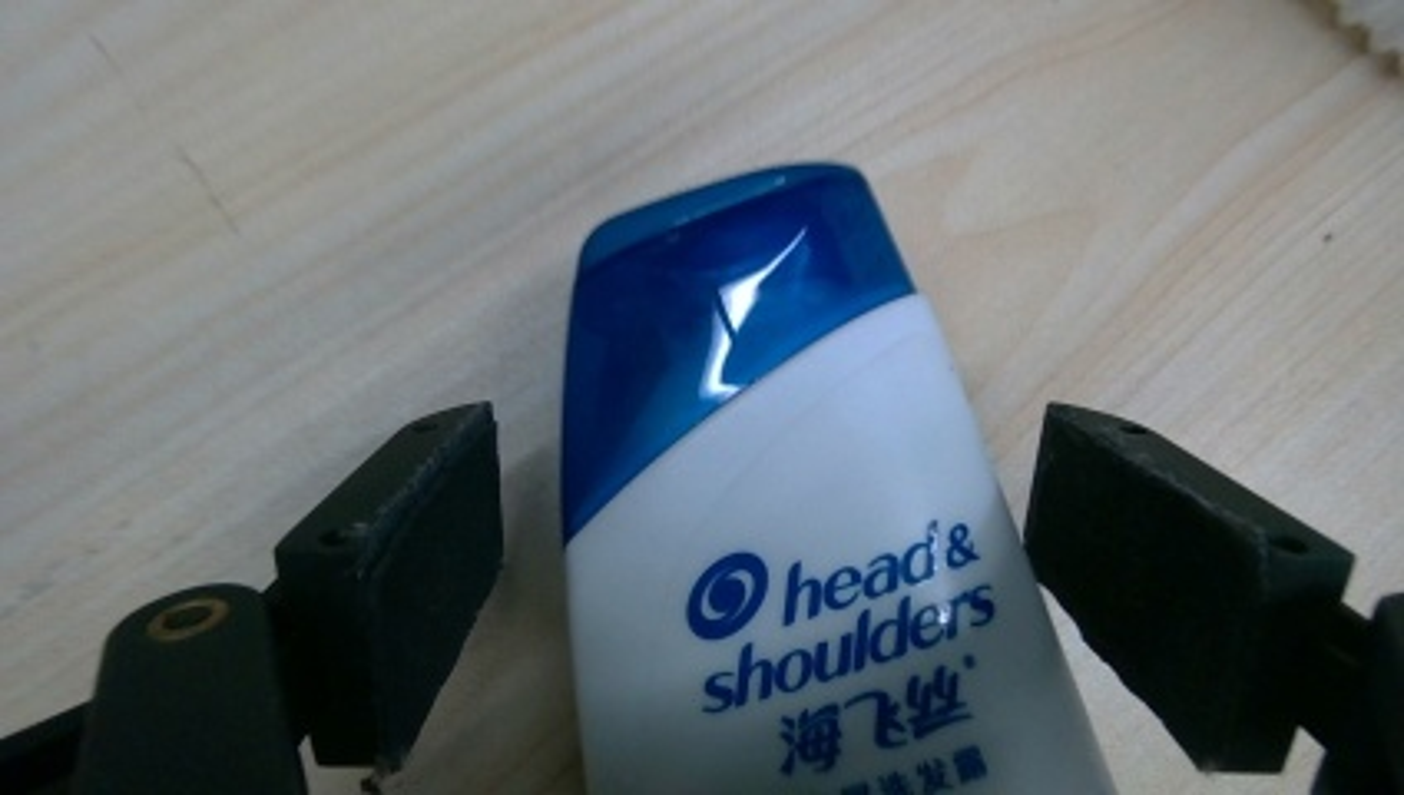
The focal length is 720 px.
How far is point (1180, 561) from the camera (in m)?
0.069
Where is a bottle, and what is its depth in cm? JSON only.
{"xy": [796, 548], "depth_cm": 7.7}
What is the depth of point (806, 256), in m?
0.087
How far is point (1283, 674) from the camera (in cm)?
6.2
